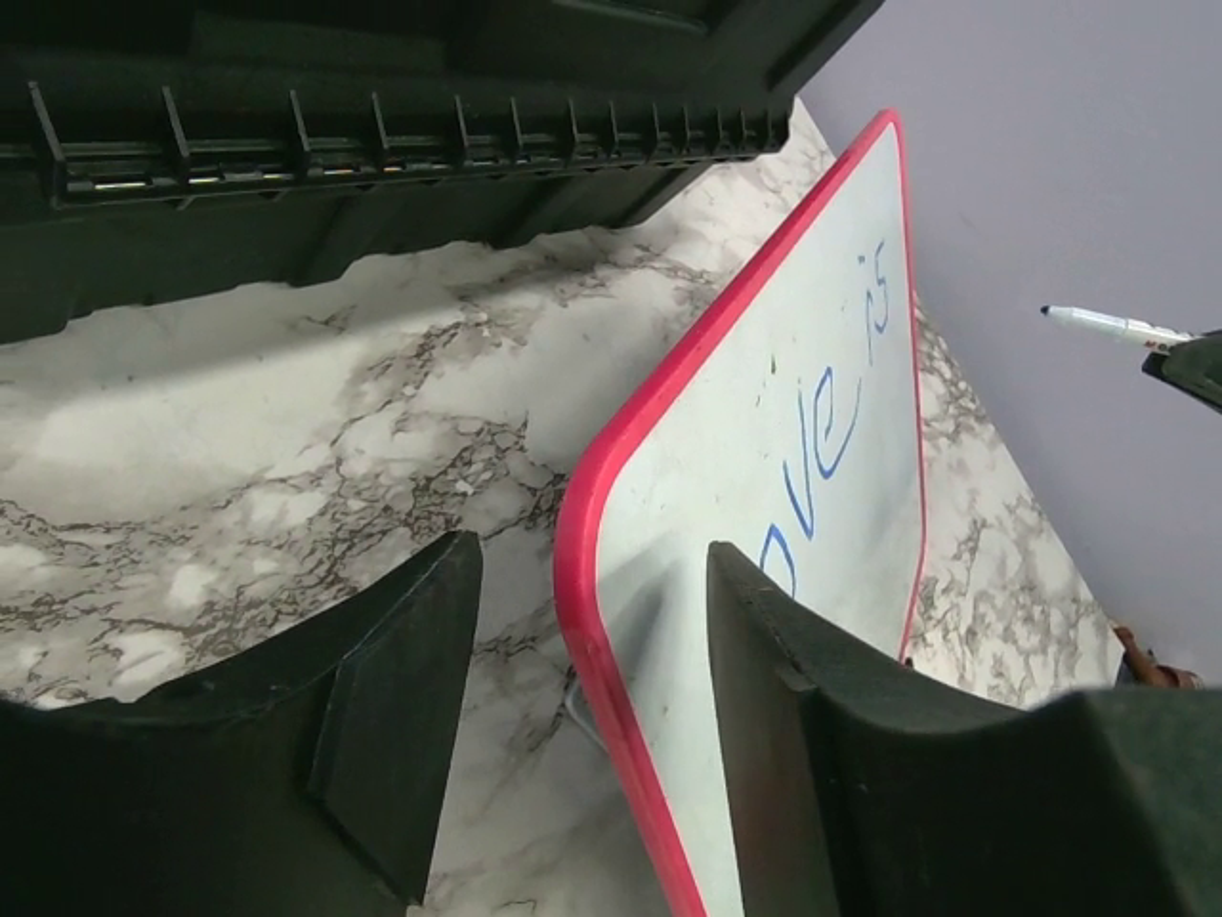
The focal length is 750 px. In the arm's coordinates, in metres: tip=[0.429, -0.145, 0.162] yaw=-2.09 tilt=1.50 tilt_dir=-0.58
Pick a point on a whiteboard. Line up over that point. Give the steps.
Whiteboard: pixel (770, 440)
Going straight down, the gripper lands at: (584, 561)
Gap right in the image ≈ 0.062 m
Gap up in the image ≈ 0.056 m
Image right, in the arm's axes = (cos(yaw), sin(yaw)) = (cos(-2.09), sin(-2.09)) = (-0.496, -0.868)
Image up, in the arm's axes = (-sin(yaw), cos(yaw)) = (0.868, -0.496)
Move = gap right × image right + gap up × image up = 0.062 × (-0.496, -0.868) + 0.056 × (0.868, -0.496) = (0.018, -0.082) m
Target = tip + move = (0.429, -0.145) + (0.018, -0.082) = (0.447, -0.227) m
Length of the move = √(0.018² + (-0.082)²) = 0.084 m
Lined up to begin with (within 0.02 m)? 0.084 ≥ 0.02, so no
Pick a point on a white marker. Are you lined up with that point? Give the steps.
White marker: pixel (1156, 339)
Going straight down, the gripper lands at: (584, 561)
Gap right in the image ≈ 0.223 m
Gap up in the image ≈ 0.136 m
Image right, in the arm's axes = (cos(yaw), sin(yaw)) = (cos(-2.09), sin(-2.09)) = (-0.496, -0.868)
Image up, in the arm's axes = (-sin(yaw), cos(yaw)) = (0.868, -0.496)
Move = gap right × image right + gap up × image up = 0.223 × (-0.496, -0.868) + 0.136 × (0.868, -0.496) = (0.007, -0.261) m
Target = tip + move = (0.429, -0.145) + (0.007, -0.261) = (0.436, -0.406) m
Length of the move = √(0.007² + (-0.261)²) = 0.261 m
Lined up (within 0.02 m)? 0.261 ≥ 0.02, so no
